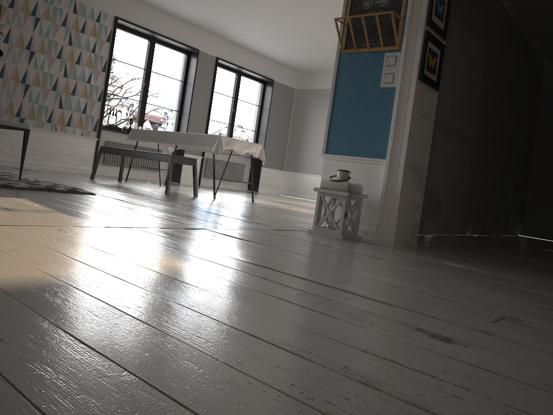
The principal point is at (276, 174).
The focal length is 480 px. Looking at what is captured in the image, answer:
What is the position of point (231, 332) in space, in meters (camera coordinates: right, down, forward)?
(-0.09, 0.34, 1.02)

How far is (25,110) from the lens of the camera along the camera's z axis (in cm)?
693

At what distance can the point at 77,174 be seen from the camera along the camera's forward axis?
703 cm

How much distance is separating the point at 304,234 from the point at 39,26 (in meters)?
5.81

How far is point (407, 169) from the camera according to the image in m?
3.38

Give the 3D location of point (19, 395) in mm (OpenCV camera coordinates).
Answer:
(-342, 294, 636)

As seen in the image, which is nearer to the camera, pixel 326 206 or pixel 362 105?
pixel 326 206

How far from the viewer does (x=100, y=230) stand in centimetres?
213

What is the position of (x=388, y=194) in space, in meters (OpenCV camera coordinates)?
(0.79, 0.14, 3.39)

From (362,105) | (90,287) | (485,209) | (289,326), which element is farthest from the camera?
(485,209)

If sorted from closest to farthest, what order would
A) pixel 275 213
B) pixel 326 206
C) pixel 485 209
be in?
1. pixel 326 206
2. pixel 275 213
3. pixel 485 209

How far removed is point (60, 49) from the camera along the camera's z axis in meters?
7.22

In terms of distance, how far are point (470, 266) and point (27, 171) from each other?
533 centimetres

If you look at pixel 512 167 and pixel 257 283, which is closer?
pixel 257 283

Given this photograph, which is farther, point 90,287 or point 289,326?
point 90,287

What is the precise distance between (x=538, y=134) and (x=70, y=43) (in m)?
7.87

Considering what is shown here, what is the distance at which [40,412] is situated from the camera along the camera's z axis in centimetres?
61

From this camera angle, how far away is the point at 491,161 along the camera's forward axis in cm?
645

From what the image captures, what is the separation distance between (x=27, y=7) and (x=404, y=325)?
7309 millimetres

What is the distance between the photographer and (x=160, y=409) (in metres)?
0.65

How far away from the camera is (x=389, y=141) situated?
11.2ft

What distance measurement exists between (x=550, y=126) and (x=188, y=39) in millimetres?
6633

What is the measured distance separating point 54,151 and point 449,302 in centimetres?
696
